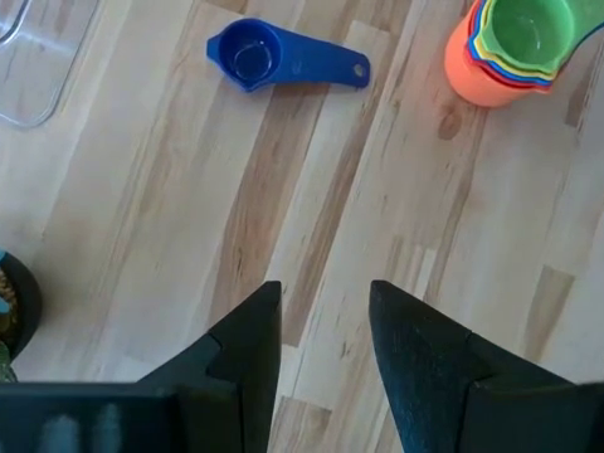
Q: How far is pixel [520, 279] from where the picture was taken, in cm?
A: 35.5
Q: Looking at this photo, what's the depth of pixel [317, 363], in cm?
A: 33.5
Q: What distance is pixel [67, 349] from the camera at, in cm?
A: 31.6
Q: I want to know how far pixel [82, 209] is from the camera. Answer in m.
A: 0.323
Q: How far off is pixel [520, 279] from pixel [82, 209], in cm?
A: 37.2
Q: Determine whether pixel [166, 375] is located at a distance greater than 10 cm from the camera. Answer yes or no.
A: no
